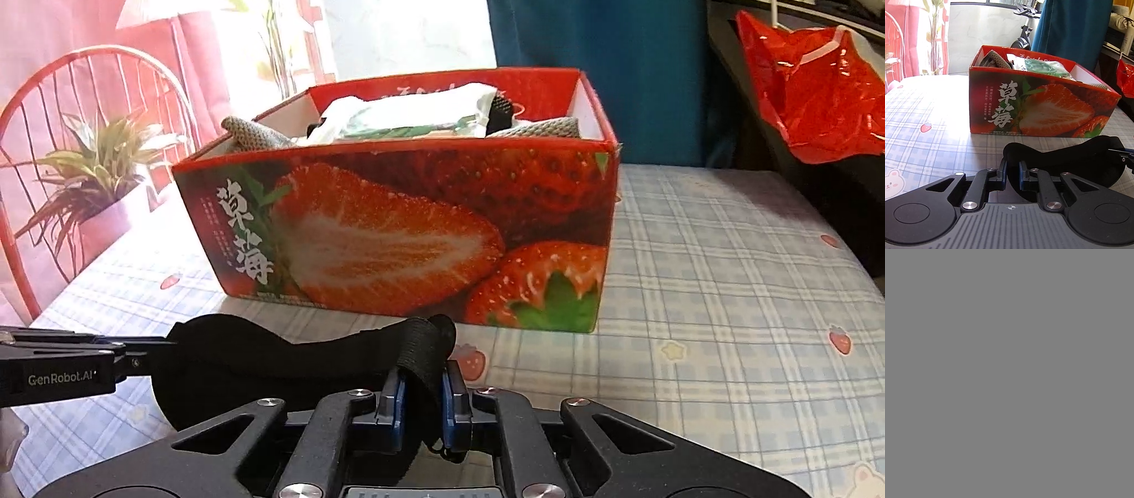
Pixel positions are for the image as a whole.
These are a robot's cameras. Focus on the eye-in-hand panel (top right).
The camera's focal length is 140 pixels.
Input: How far do you reckon the table @ 919,118 is from the spot at 1030,102, in cm? A rough figure will do.
Output: 24 centimeters
Input: How far do you reckon the spot at 951,44 is from the red strawberry box @ 1043,107, in cm? A rough figure will do.
Output: 190 centimeters
Input: How far do you reckon the spot at 932,92 is from the spot at 997,33, in cm? A rough figure will do.
Output: 179 centimeters
Input: How far do you reckon the spot at 957,198 is from the spot at 1078,91, in cm? A rough figure will do.
Output: 24 centimeters
Input: What's the camera-distance offset of the red strawberry box @ 1043,107 beyond the spot at 957,198, in cm? A rough figure will do.
Output: 17 centimeters
Input: Where along the depth axis is the table @ 919,118, counting from the camera, in cm? A rough figure will do.
Output: 27 centimeters
